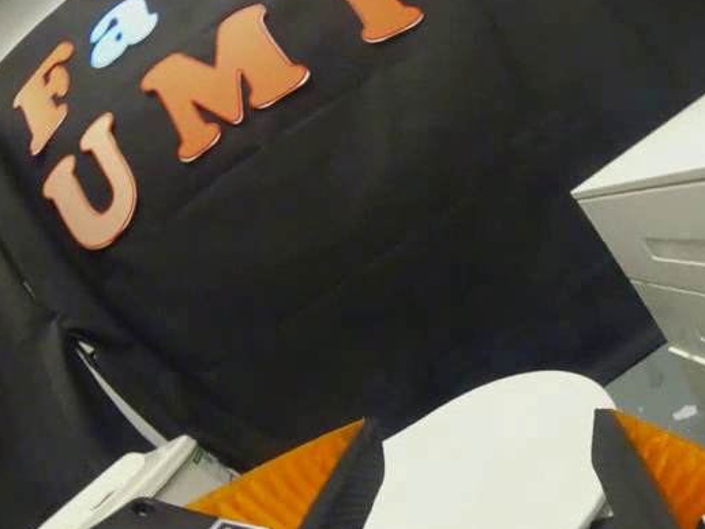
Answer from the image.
depth to point (458,383):
43.5in
less depth (point (655,270) vs point (357,257)):
point (655,270)
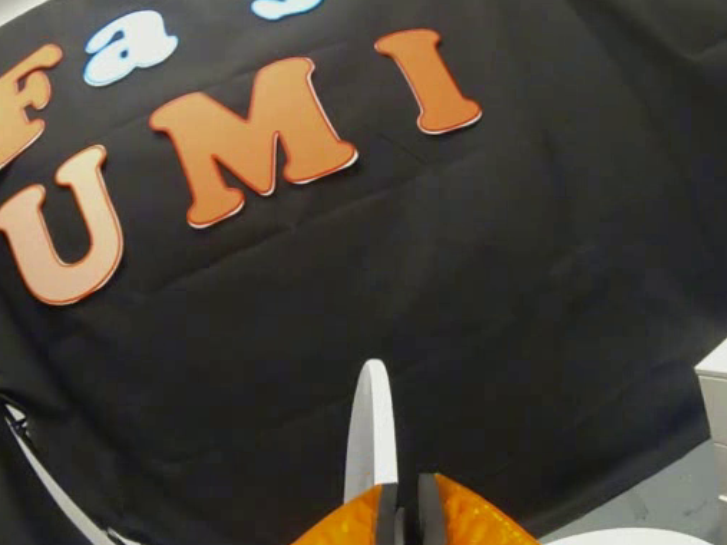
depth to point (545,531):
39.9in
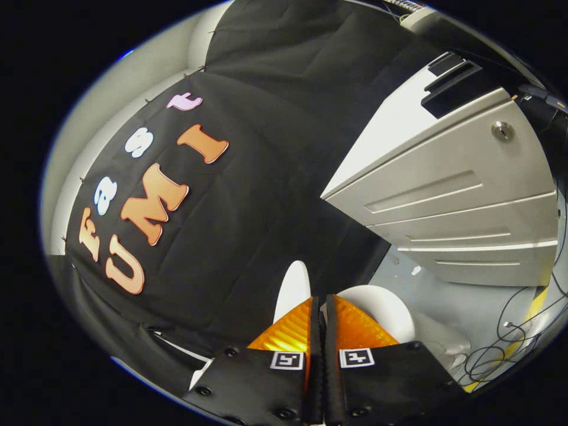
depth to point (328,178):
39.7in
